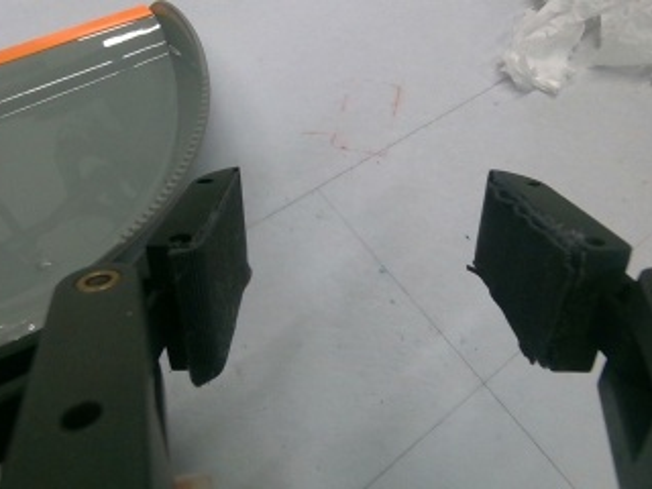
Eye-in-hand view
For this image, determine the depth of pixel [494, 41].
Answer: 22.1 centimetres
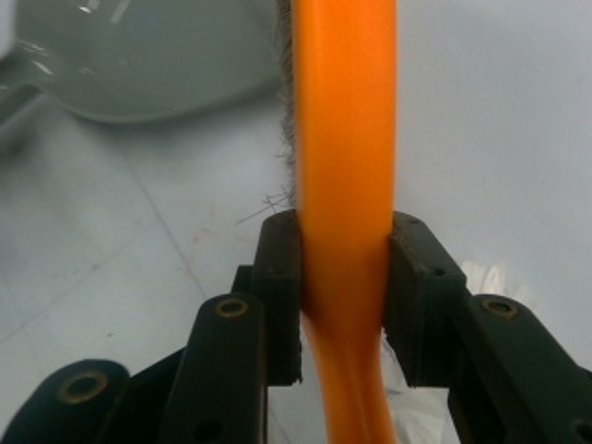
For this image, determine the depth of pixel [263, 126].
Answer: 20.3 centimetres
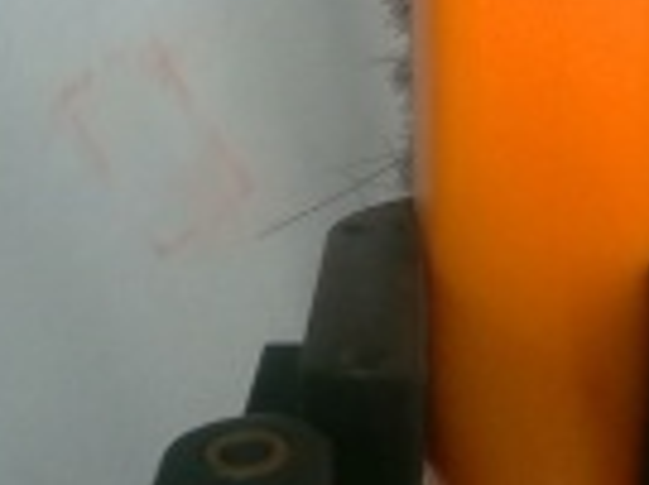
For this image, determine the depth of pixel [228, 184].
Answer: 22.6 centimetres
